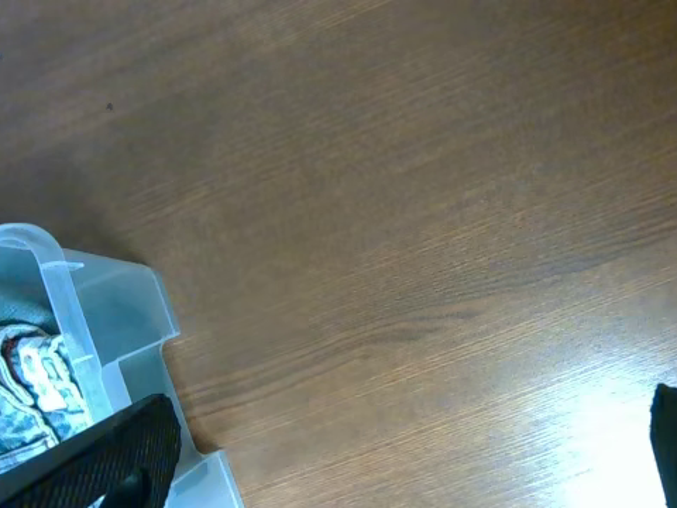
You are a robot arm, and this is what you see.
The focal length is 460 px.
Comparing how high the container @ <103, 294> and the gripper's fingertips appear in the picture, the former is higher.
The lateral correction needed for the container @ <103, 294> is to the left.
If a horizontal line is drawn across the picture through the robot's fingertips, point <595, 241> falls above it.
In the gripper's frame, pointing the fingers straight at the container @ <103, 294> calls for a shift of 18.8 cm to the left and 7.5 cm down.
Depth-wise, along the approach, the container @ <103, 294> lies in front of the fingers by 18.1 cm.
